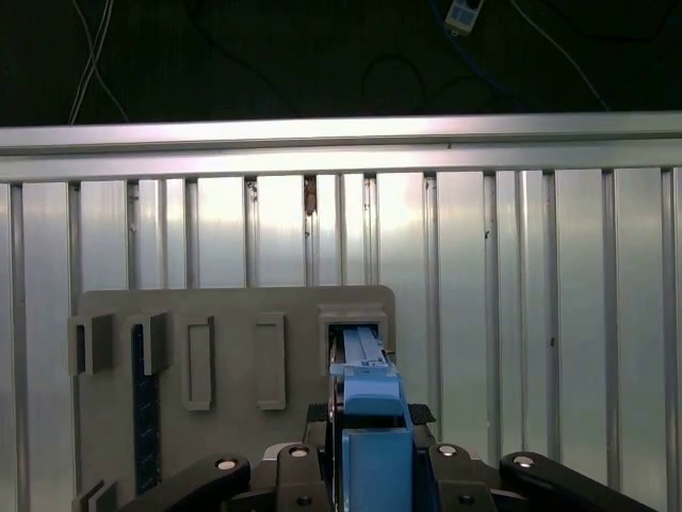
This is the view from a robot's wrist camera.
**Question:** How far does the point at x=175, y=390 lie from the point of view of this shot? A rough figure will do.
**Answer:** 27cm.

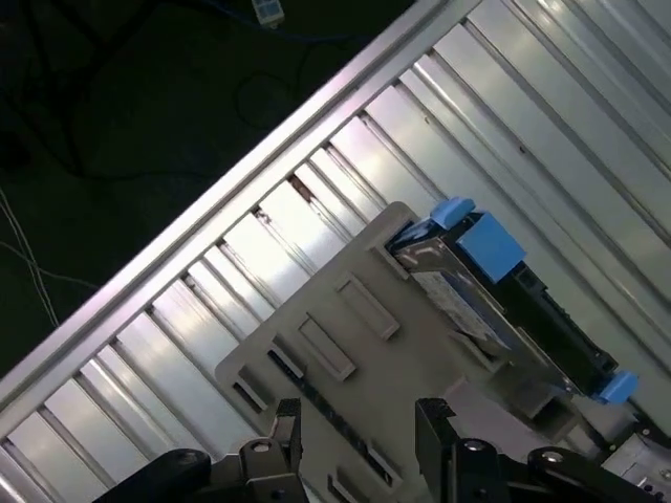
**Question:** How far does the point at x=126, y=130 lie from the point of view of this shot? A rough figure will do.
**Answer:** 117cm.

